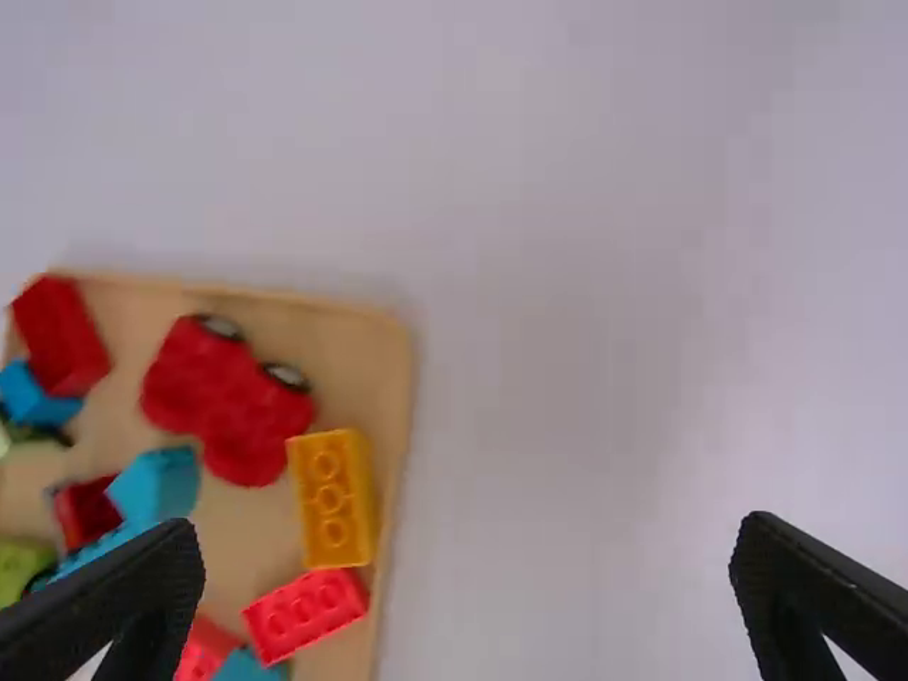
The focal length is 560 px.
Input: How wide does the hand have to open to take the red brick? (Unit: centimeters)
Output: 3.2 cm
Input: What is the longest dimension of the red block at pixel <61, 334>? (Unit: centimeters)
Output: 7.2 cm
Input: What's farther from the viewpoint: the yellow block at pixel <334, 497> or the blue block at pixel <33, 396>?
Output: the blue block
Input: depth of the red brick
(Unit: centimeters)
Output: 27.9 cm
